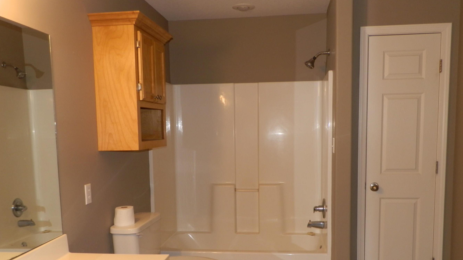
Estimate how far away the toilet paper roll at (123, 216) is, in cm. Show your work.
Edge pixels: (114, 217), (134, 217)
Real size ≈ 13.6 cm
Size in pixels = 134 − 114 = 20 px
Focal length ≈ 430 px
Depth = focal length × real size ÷ size in pixels = 430 × 13.6 ÷ 20 = 292.4 cm
